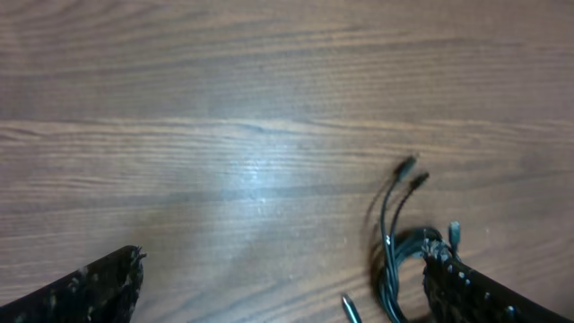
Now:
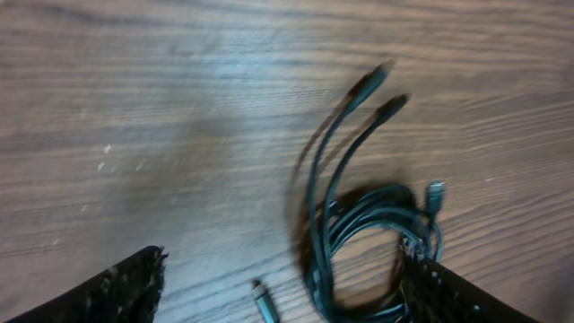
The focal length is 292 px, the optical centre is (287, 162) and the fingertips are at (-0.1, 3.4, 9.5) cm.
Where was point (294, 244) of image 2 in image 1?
[367, 269]
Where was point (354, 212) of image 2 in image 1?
[404, 245]
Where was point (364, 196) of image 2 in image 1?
[411, 234]
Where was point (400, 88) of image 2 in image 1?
[423, 169]
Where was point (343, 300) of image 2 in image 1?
[403, 313]
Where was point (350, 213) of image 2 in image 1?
[401, 246]
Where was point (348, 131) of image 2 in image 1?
[395, 194]
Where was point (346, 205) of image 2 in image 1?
[398, 241]
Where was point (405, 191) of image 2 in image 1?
[435, 232]
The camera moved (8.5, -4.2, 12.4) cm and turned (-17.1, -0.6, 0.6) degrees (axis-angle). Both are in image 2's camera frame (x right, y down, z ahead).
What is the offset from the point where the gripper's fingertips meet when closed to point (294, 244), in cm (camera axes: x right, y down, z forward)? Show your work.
In image 1: (367, 269)
Lens distortion: small
Without the rotation = (367, 269) rotated by (17.1, 0.6, -0.6) degrees = (366, 177)
Shift in x = 366 - 294 = 72 px
Pixels from centre = 366 - 287 = 79 px
Depth = (focal length * move right - pixels from centre * move ahead) / shift = (292 * 8.5 - 79 * 12.4) / 72 = (2482 - 979.6) / 72 = 1502.4 / 72 = 20.9 cm
Right of the camera = (x - centre x) * depth / focal length = (294 - 287) * 20.9 / 292 = 0.5 cm
Down from the camera = (y - centre y) * depth / focal length = (244 - 162) * 20.9 / 292 = 5.9 cm
From the fingertips = (right, down, depth) - fingertips = (0.5, 5.9, 20.9) - (-0.1, 3.4, 9.5) = (0.6, 2.5, 11.4) cm
Between the fingers? no
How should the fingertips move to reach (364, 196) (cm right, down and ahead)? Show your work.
In image 1: (411, 234)
Lens distortion: small
Without the rotation = (411, 234) rotated by (17.1, 0.6, -0.6) degrees = (412, 144)
Shift in y = 144 - 196 = -52 px
Pixels from centre = 144 - 162 = -18 px
Depth = (focal length * move down - pixels from centre * move ahead) / shift = (292 * (-4.2) - (-18) * 12.4) / (-52) = (-1226.4 - (-223.2)) / (-52) = -1003.2 / (-52) = 19.3 cm
Right of the camera = (x - centre x) * depth / focal length = (364 - 287) * 19.3 / 292 = 5.1 cm
Down from the camera = (y - centre y) * depth / focal length = (196 - 162) * 19.3 / 292 = 2.2 cm
From the fingertips = (right, down, depth) - fingertips = (5.1, 2.2, 19.3) - (-0.1, 3.4, 9.5) = (5.2, -1.2, 9.8) cm
Between the fingers? no
